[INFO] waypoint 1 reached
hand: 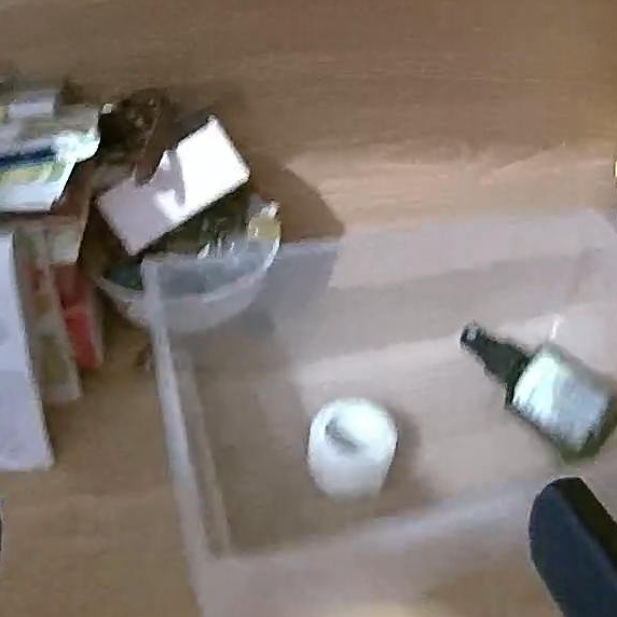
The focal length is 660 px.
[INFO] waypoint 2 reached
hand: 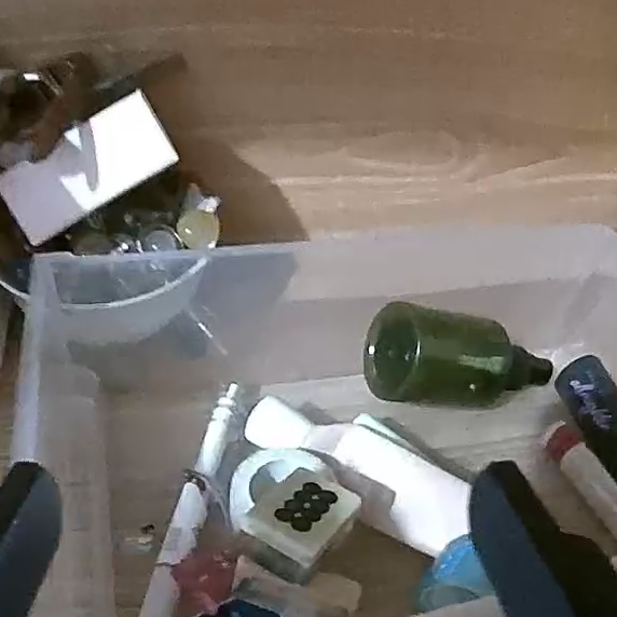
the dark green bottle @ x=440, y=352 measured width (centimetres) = 4.0
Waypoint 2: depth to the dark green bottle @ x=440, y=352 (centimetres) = 25.8
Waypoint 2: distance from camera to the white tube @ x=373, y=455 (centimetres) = 24.2
